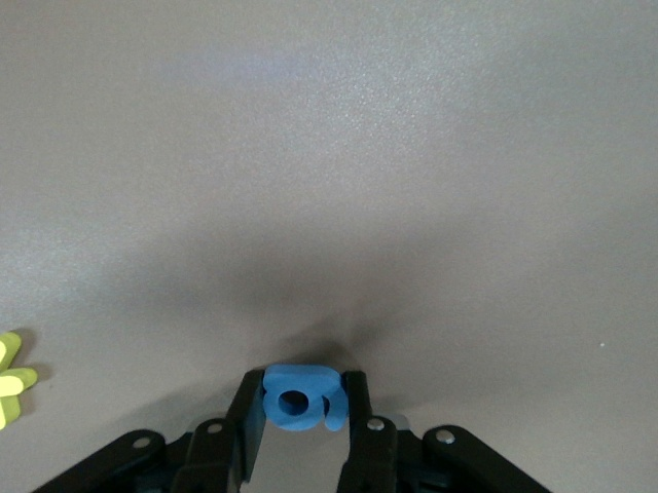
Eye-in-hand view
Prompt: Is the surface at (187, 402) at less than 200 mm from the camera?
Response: yes

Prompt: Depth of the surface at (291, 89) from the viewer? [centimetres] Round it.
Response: 14

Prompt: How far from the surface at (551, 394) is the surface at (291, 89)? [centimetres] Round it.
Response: 15

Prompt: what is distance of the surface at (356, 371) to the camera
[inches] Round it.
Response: 6

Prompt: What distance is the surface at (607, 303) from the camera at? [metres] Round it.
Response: 0.15

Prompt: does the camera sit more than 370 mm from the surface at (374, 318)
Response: no

